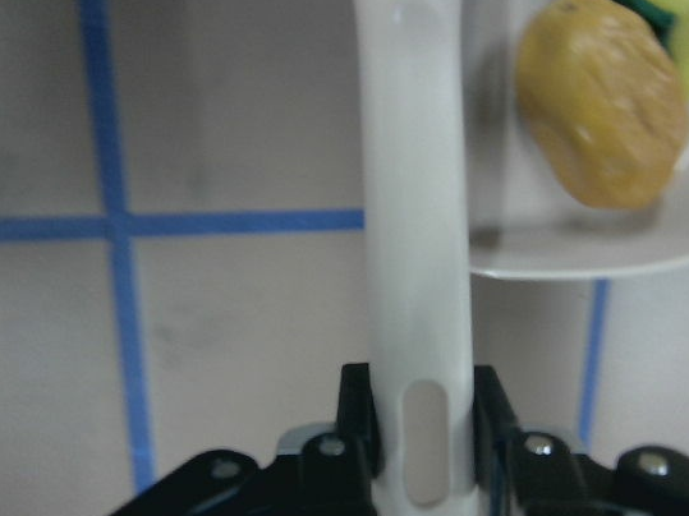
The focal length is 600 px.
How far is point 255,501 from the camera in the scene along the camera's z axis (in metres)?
0.105

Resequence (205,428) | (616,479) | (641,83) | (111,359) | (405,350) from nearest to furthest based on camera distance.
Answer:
1. (616,479)
2. (405,350)
3. (641,83)
4. (111,359)
5. (205,428)

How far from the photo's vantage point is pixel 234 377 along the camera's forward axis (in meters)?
0.285

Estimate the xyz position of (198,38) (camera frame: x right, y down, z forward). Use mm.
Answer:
(-58, -87, 240)

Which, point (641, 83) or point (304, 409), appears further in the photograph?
point (304, 409)

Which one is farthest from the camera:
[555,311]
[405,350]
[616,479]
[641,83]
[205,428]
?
[555,311]

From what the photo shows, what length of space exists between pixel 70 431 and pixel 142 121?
0.140 m

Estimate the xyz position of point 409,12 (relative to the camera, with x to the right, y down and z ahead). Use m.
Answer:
(0.014, -0.054, 0.131)

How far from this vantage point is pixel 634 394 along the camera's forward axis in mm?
358

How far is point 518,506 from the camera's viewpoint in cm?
9.3

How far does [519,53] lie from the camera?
0.264 meters

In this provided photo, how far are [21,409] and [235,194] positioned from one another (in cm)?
13.0

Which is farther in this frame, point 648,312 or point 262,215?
point 648,312

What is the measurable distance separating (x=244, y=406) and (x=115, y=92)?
152 mm

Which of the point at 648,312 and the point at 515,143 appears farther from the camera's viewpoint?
the point at 648,312

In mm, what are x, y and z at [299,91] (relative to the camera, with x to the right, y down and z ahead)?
(-19, -71, 256)

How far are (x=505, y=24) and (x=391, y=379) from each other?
0.642 feet

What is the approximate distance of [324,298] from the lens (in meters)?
0.286

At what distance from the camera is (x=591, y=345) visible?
1.109ft

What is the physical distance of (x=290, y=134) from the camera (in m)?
0.260

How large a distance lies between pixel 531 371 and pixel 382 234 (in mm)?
225

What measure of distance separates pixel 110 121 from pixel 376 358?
0.159 meters

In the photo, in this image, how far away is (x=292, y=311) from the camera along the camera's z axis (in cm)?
28.4
